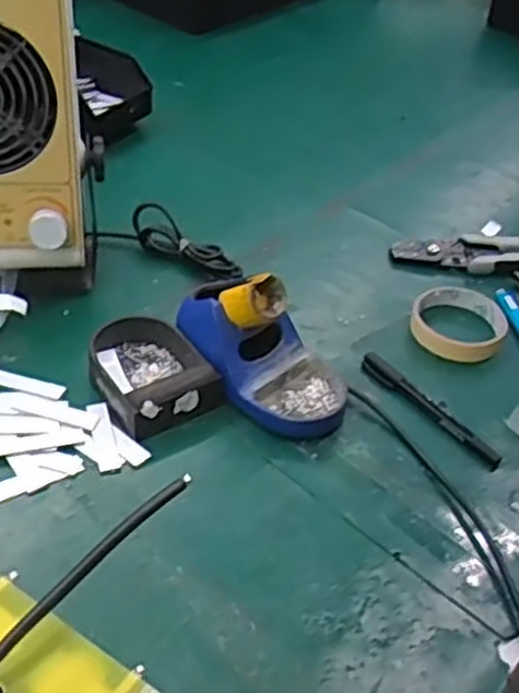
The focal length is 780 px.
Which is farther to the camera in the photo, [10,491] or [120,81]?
[120,81]

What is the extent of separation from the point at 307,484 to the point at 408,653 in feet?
0.436

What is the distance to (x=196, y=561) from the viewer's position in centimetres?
49.5

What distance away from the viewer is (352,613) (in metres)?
0.474

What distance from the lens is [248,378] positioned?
0.584 metres

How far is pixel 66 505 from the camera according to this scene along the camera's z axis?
52.0 centimetres

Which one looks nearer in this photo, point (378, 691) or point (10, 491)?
point (378, 691)

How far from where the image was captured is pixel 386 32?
118.9 centimetres

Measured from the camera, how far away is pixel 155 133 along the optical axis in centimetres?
89.6

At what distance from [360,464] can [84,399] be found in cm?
20.9

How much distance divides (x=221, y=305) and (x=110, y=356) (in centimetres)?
9.6

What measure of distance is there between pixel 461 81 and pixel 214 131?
404 millimetres

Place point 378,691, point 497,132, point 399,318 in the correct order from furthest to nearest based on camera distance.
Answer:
1. point 497,132
2. point 399,318
3. point 378,691

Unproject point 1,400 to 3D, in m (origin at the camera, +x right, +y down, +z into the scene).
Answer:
(-0.190, 0.040, 0.577)

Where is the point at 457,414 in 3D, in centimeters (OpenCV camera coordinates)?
(15.2, 5.2, 59.9)

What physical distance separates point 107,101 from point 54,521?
0.539 meters

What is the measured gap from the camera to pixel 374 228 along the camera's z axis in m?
0.780

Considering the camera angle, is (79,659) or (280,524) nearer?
(79,659)

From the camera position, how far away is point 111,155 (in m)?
0.871

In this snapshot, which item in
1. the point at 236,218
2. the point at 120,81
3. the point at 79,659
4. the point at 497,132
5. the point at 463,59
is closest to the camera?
the point at 79,659

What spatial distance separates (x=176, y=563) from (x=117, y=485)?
0.246ft

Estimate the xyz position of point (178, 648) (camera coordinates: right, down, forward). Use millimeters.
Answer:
(-46, 173, 447)

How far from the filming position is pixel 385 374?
0.629 metres
